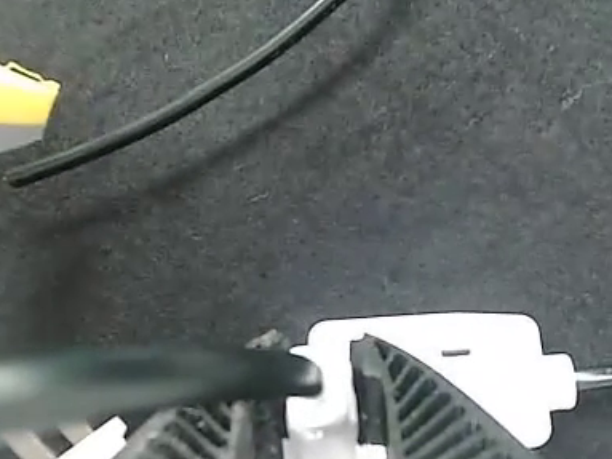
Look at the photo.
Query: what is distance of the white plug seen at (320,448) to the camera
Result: 12.0 centimetres
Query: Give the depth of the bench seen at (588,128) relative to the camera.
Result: 17.5 centimetres
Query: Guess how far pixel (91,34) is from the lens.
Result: 19.6 centimetres
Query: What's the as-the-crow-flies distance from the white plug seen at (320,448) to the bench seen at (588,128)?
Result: 10.7 centimetres
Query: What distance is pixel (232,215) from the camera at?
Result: 17.8 centimetres
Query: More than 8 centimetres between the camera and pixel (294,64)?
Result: yes
